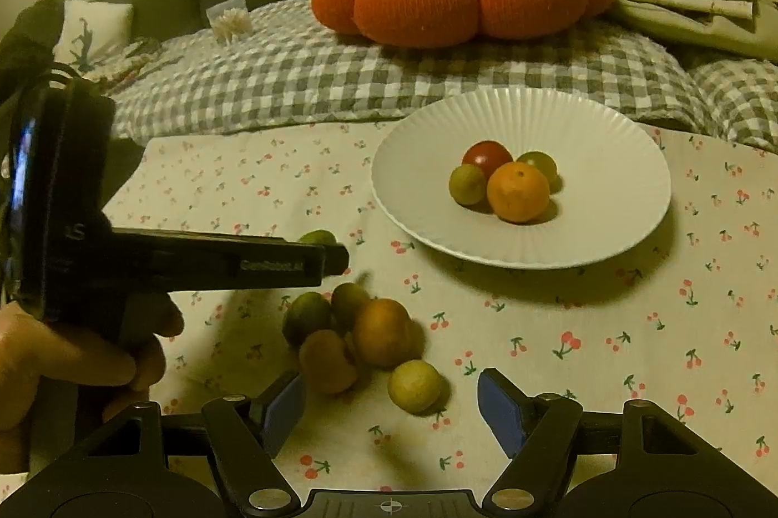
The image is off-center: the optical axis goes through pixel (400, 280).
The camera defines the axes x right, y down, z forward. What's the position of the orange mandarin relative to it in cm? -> (8.0, -5.6, 25.3)
